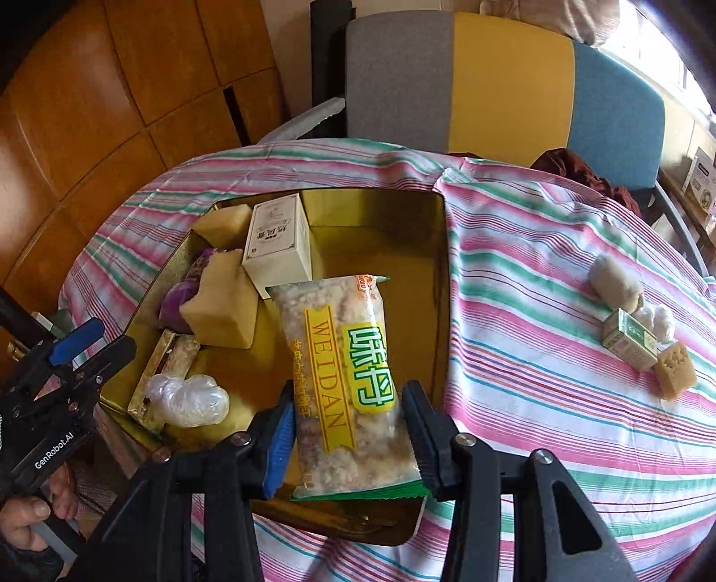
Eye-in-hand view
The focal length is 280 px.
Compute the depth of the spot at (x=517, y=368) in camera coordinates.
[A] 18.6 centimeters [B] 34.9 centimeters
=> [A] 18.6 centimeters
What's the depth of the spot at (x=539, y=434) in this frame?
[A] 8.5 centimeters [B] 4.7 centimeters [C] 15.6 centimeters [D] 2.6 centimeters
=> [C] 15.6 centimeters
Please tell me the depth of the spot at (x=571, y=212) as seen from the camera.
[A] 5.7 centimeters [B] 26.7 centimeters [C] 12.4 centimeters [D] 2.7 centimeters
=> [B] 26.7 centimeters
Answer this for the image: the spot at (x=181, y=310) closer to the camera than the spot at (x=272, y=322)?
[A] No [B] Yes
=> [B] Yes
